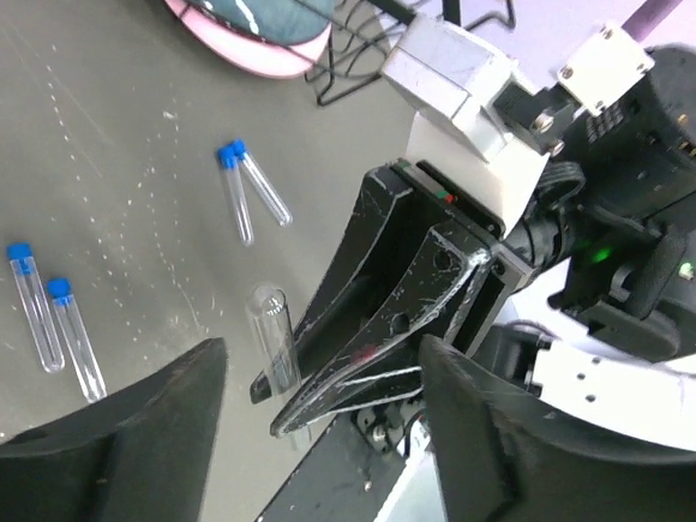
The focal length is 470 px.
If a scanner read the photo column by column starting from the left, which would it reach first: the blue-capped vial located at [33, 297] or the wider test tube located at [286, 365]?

the blue-capped vial

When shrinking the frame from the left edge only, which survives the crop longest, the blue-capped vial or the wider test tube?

the wider test tube

